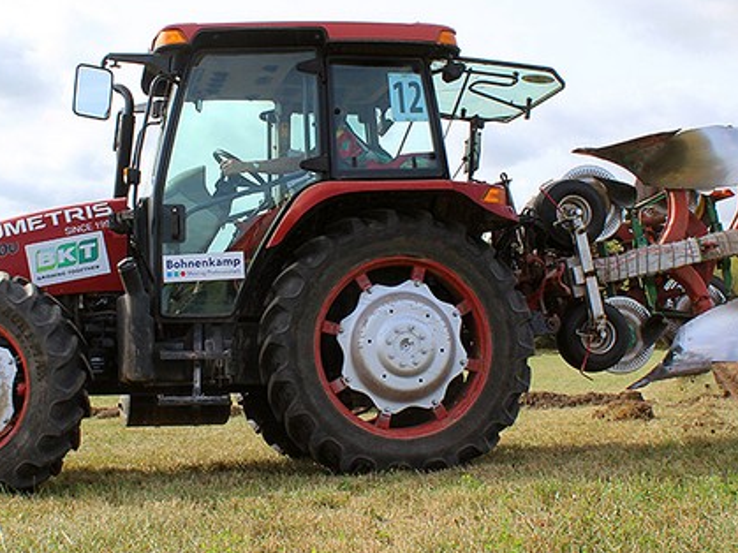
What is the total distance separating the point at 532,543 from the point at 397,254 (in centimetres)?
250

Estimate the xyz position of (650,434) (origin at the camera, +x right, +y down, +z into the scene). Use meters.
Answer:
(2.12, 1.19, 8.74)

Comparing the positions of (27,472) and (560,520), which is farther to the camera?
(27,472)

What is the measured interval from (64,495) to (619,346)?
3.48m

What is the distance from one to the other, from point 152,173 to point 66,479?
194 cm

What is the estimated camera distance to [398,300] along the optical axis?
20.9 ft

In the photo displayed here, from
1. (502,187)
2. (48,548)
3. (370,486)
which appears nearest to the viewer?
(48,548)

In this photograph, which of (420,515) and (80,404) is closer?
(420,515)

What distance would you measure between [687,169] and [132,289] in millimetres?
3716

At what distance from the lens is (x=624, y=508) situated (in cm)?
485

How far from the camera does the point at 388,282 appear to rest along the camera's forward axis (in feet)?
21.7

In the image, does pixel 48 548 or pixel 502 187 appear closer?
pixel 48 548

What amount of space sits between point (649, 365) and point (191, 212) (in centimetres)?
321

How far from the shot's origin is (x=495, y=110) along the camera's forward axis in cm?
746

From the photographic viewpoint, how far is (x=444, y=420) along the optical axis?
6.48m

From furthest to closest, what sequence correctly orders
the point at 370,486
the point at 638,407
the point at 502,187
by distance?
the point at 638,407, the point at 502,187, the point at 370,486

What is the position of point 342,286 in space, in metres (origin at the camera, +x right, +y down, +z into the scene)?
(-0.15, 0.05, 6.34)

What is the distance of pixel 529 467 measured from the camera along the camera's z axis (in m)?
6.33

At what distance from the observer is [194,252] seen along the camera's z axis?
6427 millimetres

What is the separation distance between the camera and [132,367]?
6.31 metres

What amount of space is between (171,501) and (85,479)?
1395mm

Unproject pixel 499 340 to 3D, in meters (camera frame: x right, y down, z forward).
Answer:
(0.74, 0.36, 6.50)

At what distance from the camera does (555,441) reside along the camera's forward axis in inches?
331
